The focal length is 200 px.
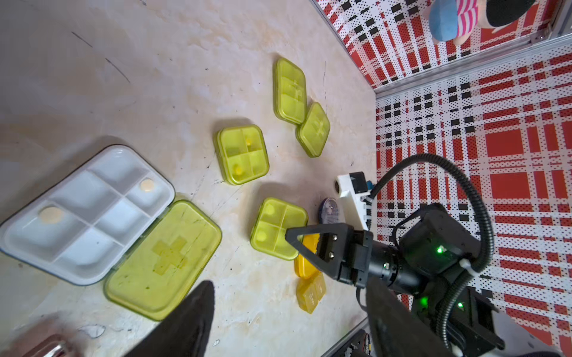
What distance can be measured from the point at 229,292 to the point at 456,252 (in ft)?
0.875

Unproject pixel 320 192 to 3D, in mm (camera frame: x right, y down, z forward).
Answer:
(68, 33, 433)

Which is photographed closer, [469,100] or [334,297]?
[334,297]

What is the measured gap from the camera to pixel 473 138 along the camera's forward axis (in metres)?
0.620

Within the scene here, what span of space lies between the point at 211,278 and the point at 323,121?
33.0 centimetres

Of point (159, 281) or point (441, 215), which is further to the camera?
point (441, 215)

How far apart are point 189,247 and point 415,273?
28.4 centimetres

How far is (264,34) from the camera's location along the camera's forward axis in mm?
336

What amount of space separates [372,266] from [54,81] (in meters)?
0.358

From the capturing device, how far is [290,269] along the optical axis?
34.6 cm

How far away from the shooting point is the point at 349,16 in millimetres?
562

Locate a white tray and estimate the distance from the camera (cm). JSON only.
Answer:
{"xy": [84, 213], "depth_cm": 16.2}

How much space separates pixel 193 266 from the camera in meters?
0.225

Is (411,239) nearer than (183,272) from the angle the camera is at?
No

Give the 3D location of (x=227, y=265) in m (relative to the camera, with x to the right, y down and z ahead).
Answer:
(-0.079, 0.107, 0.258)

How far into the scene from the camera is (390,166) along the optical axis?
0.770 metres

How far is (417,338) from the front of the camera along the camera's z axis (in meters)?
0.061

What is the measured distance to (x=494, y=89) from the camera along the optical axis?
1.995 ft
